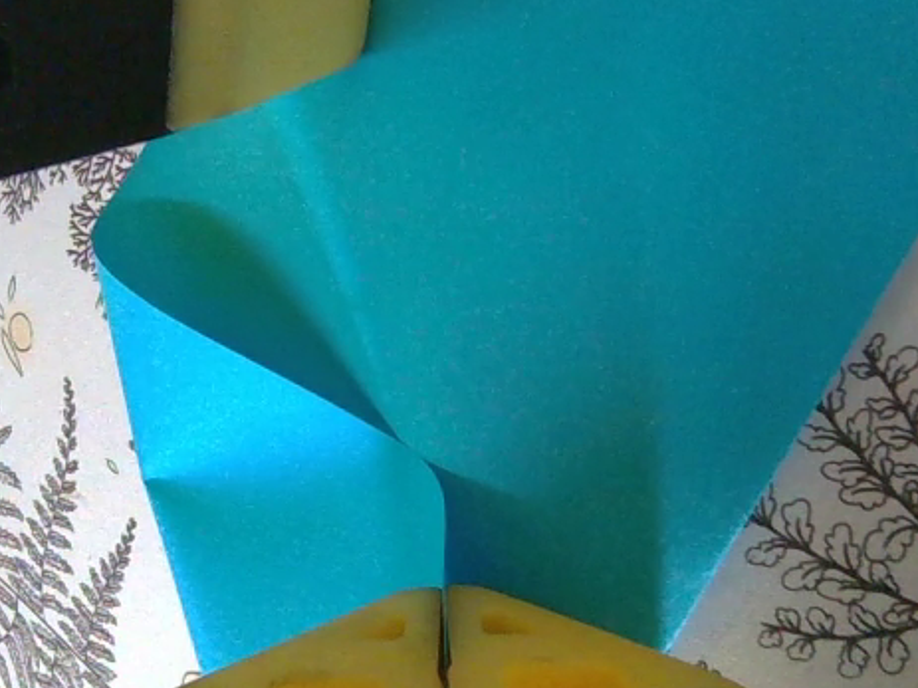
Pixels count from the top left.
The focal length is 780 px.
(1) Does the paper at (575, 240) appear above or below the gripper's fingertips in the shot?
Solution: above
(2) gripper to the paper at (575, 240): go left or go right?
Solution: right
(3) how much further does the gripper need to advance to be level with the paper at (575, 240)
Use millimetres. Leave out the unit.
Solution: 14
